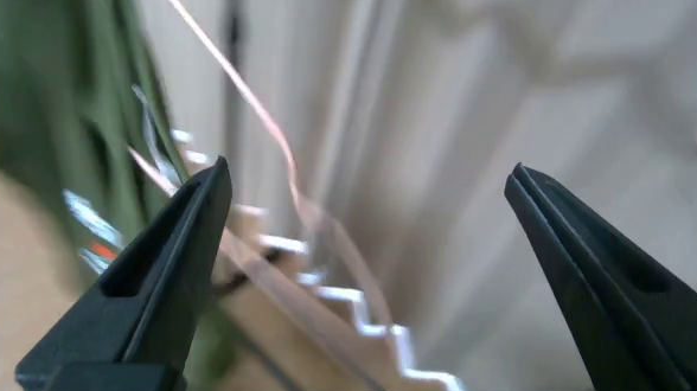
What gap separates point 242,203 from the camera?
133.3 cm

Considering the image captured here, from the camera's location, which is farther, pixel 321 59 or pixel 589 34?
pixel 321 59

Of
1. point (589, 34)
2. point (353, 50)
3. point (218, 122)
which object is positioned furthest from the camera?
point (218, 122)

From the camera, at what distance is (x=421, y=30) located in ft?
2.08

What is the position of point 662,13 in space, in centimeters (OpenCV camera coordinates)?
(38.1, -22.1, 46.5)

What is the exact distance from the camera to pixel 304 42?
77.0cm

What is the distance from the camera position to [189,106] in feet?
3.97

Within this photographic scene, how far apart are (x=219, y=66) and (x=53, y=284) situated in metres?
0.78

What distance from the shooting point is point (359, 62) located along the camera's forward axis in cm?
74.9

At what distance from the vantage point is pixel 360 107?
32.24 inches

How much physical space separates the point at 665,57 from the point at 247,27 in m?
0.75

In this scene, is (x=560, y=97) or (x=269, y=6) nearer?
(x=560, y=97)

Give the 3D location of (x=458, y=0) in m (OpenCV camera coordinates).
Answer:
(0.167, -0.297, 0.582)

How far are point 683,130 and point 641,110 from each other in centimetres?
5.5

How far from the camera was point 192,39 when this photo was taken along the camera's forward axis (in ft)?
3.24

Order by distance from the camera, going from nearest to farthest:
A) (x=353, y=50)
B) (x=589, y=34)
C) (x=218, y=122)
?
(x=589, y=34) → (x=353, y=50) → (x=218, y=122)

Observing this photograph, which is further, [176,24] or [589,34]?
[176,24]

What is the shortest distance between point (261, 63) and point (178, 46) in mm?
308

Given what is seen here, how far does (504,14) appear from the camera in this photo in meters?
0.56

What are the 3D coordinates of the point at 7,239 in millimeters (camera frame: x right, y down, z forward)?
(-1037, 135, 1136)

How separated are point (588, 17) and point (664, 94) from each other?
0.467ft

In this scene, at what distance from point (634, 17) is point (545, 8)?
105mm

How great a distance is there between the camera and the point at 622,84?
0.53 meters
